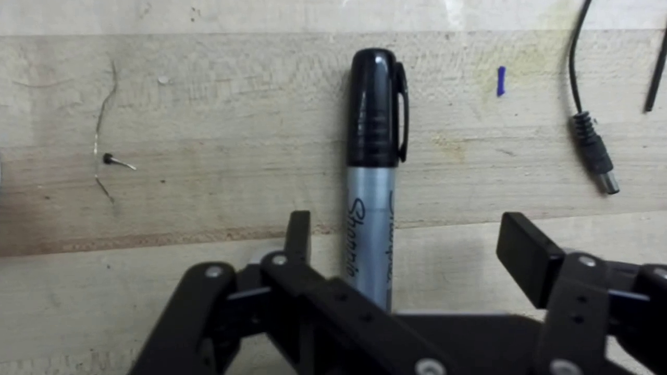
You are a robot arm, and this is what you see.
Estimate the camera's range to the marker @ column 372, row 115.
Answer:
about 15.9 cm
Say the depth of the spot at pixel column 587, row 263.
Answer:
about 11.7 cm
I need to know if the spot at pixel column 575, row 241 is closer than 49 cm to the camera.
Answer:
yep
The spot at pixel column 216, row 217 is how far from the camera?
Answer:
about 17.4 cm
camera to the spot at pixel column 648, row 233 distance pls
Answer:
about 20.1 cm
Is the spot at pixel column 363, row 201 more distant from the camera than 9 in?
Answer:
nope
